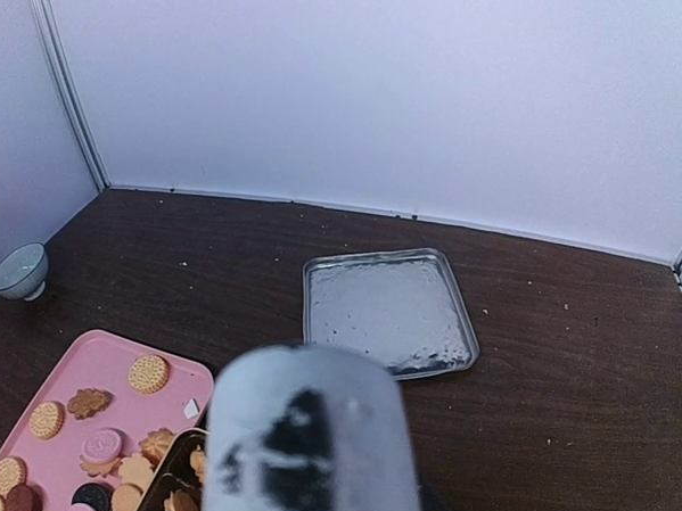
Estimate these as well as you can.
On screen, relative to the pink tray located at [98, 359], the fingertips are lower.
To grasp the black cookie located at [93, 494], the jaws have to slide left.
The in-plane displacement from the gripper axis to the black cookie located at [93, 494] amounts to 8.6 inches left and 8.6 inches down.
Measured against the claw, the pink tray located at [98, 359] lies left.
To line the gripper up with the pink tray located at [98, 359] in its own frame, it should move 11.0 inches left and 7.1 inches down.
